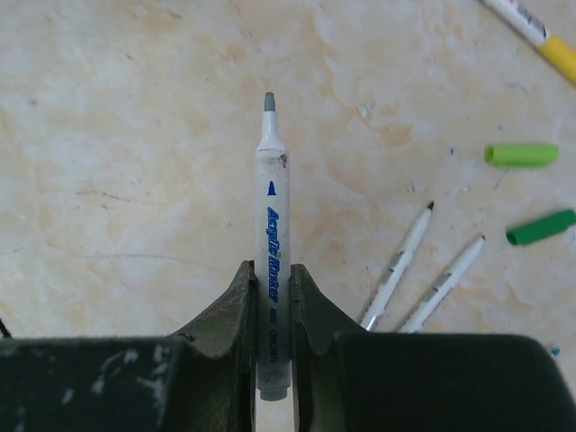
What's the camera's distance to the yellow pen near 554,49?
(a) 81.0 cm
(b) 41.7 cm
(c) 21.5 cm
c
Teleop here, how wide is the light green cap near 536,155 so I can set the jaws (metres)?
0.014 m
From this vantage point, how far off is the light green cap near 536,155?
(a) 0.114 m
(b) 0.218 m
b
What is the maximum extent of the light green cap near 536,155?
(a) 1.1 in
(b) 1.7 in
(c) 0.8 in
b
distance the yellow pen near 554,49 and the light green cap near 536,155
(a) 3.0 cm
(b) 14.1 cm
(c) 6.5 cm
c
